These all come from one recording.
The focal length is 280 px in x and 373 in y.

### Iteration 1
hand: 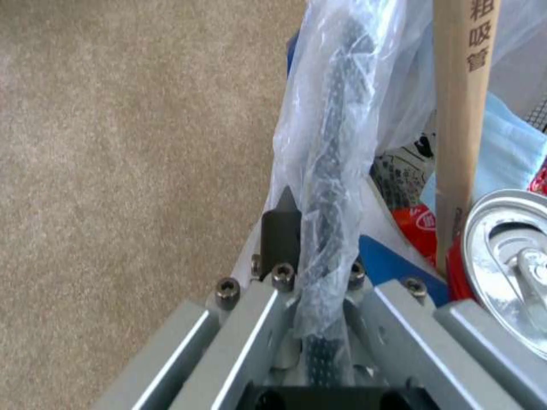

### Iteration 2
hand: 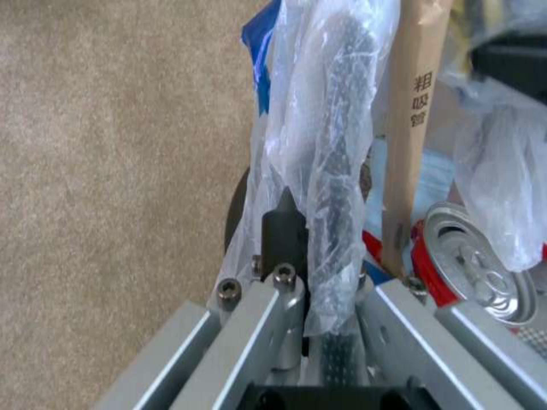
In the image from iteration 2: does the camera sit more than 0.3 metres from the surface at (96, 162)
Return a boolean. True

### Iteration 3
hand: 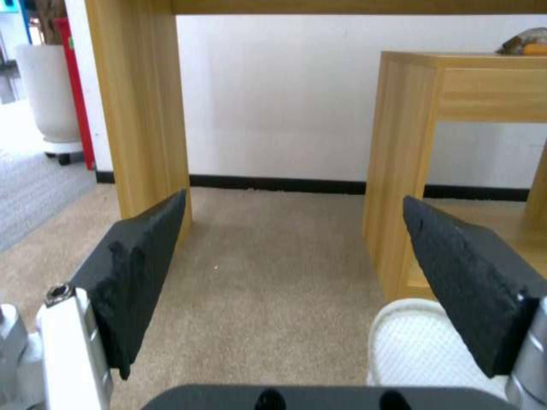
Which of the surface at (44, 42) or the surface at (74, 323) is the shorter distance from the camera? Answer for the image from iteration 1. The surface at (74, 323) sits closer.
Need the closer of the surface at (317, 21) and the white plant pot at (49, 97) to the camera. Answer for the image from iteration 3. Closer: the surface at (317, 21)
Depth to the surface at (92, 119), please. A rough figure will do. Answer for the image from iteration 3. The surface at (92, 119) sits about 1.32 metres away.
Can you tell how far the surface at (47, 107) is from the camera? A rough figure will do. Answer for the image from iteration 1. The camera is 0.44 metres from the surface at (47, 107).
